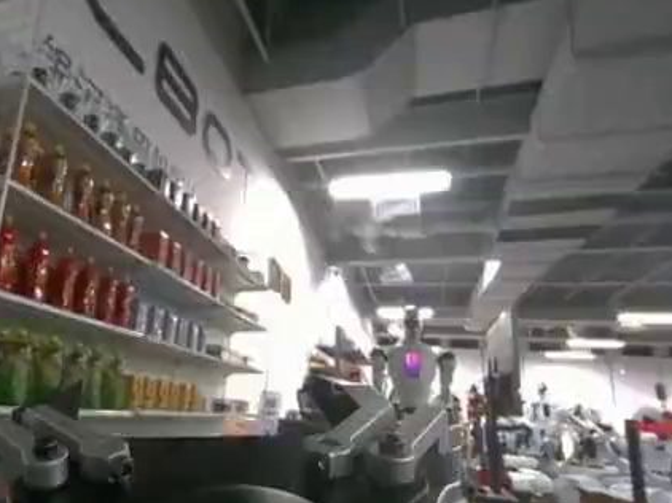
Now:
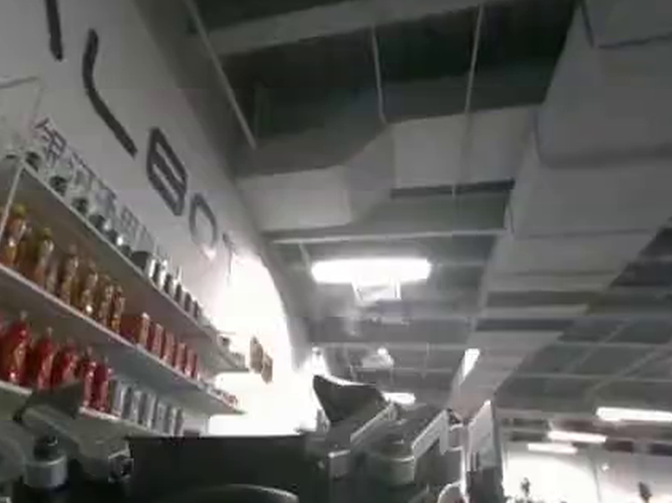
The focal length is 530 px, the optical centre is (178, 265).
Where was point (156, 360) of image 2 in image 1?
[177, 278]
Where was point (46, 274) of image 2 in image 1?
[63, 194]
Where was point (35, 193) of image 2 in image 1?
[45, 110]
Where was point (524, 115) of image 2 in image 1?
[558, 5]
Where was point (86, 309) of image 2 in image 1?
[105, 228]
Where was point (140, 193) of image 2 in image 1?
[151, 112]
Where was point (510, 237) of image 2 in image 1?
[536, 142]
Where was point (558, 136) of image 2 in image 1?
[594, 26]
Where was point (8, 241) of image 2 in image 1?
[22, 160]
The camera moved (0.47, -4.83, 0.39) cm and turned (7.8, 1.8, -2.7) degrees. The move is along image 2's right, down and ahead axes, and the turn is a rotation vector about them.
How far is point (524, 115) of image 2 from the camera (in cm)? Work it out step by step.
Same point in image 1: (558, 5)
Lens distortion: small
Without the rotation = (558, 5) rotated by (-7.8, -1.8, 2.7) degrees = (524, 110)
Shift in y = 110 - 115 = -5 px, too small to triangulate
Depth: about 419.3 cm
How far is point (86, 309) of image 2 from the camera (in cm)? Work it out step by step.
Same point in image 1: (105, 228)
Lens distortion: small
Without the rotation = (105, 228) rotated by (-7.8, -1.8, 2.7) degrees = (88, 296)
Shift in y = 296 - 309 = -13 px
Pixels from centre = 296 - 265 = 31 px
Depth = (focal length * move down - pixels from centre * move ahead) / shift = (530 * (-4.83) - 31 * 0.39) / (-13) = (-2559.9 - 12.09) / (-13) = -2571.99 / (-13) = 197.8 cm
